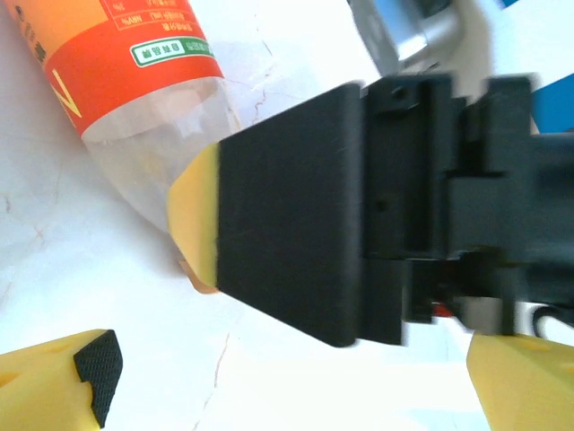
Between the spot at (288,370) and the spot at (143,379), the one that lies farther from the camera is the spot at (288,370).
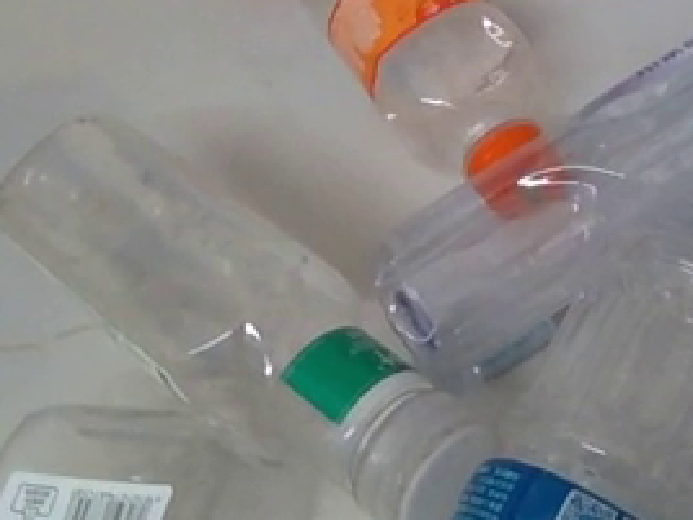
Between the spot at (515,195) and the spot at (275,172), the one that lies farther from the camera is the spot at (275,172).
